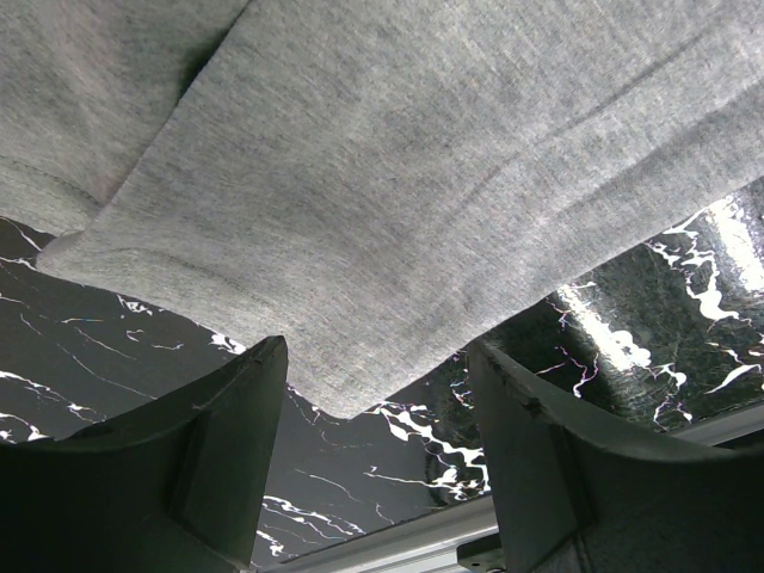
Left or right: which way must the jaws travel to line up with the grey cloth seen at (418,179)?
right
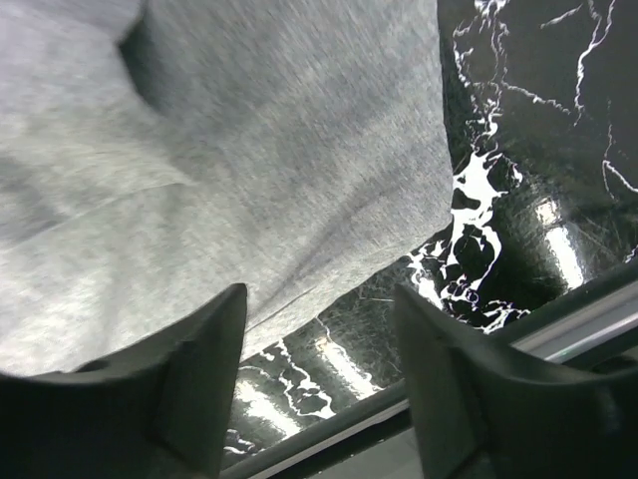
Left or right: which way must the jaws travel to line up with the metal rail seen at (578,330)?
right
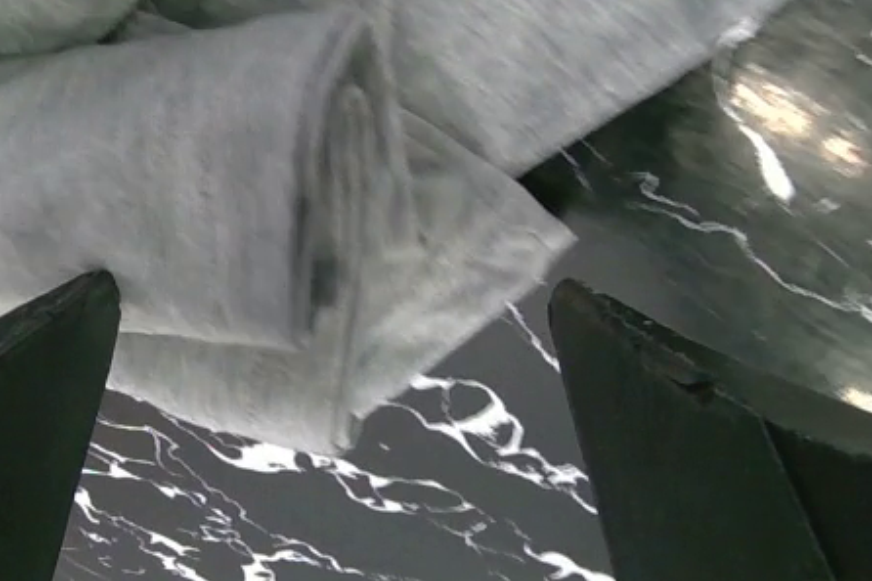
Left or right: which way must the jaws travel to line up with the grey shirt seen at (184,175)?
left
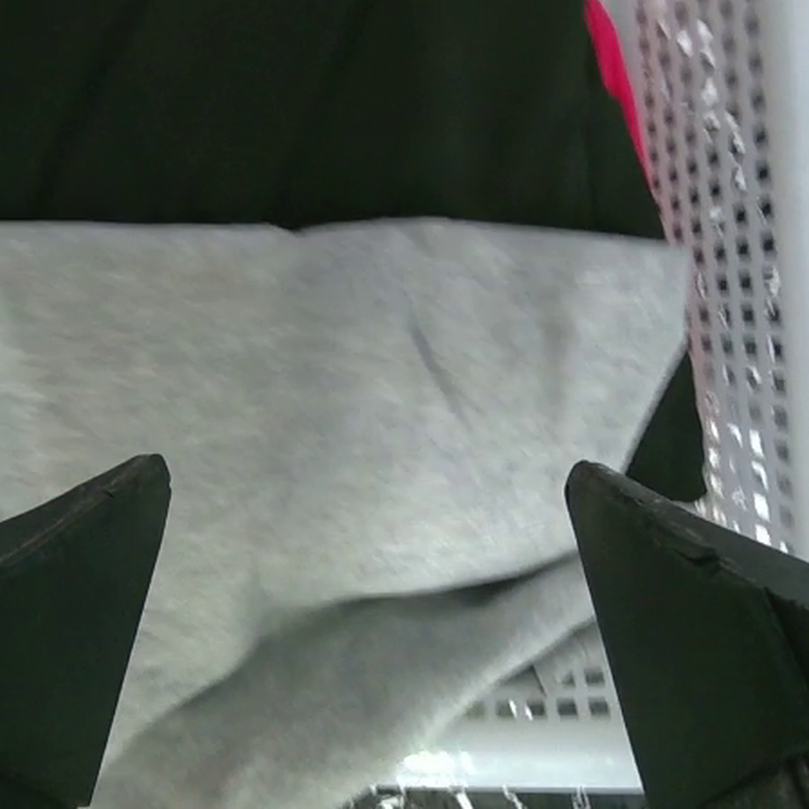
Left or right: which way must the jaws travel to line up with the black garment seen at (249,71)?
left
